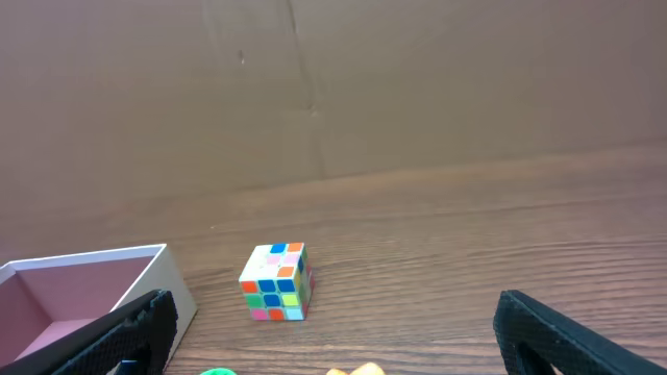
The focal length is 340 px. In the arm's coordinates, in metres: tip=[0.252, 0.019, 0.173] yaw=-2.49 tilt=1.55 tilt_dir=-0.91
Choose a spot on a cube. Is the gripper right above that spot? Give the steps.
Cube: at (276, 281)
Spot straight below the gripper: below the image
Gap right in the image ≈ -0.078 m
Gap up in the image ≈ 0.179 m
Image right, in the arm's axes = (cos(yaw), sin(yaw)) = (cos(-2.49), sin(-2.49)) = (-0.795, -0.606)
Image up, in the arm's axes = (-sin(yaw), cos(yaw)) = (0.606, -0.795)
Move = gap right × image right + gap up × image up = -0.078 × (-0.795, -0.606) + 0.179 × (0.606, -0.795) = (0.170, -0.095) m
Goal = tip + move = (0.252, 0.019) + (0.170, -0.095) = (0.422, -0.076) m
Length of the move = √(0.170² + (-0.095)²) = 0.195 m
Lined up (within 0.02 m)? 0.195 ≥ 0.02, so no
